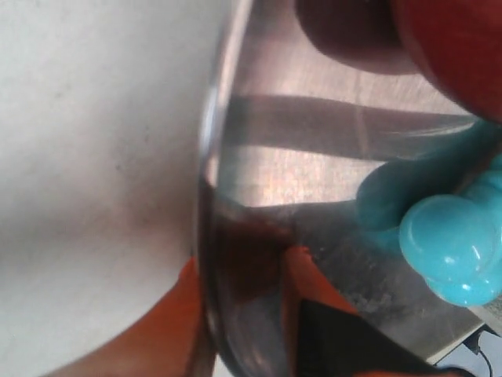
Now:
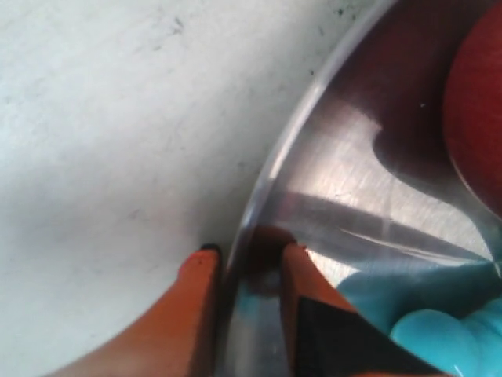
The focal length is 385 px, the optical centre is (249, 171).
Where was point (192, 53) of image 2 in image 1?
out of view
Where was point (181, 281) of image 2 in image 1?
on the gripper
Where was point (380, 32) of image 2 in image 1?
out of view
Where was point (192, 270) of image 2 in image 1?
on the gripper
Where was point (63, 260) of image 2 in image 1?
out of view
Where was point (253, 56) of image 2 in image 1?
out of view
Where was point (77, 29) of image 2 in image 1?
out of view
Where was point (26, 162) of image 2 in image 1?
out of view
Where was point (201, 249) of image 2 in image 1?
on the gripper
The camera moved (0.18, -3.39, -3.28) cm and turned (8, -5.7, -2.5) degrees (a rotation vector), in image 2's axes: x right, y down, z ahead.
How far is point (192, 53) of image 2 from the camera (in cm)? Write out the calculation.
Match in image 1: out of view, so can't triangulate
Estimated depth ≈ 9.9 cm
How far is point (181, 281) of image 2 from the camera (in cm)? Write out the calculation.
Match in image 1: it moves with the camera, so can't triangulate
Estimated depth ≈ 9.2 cm
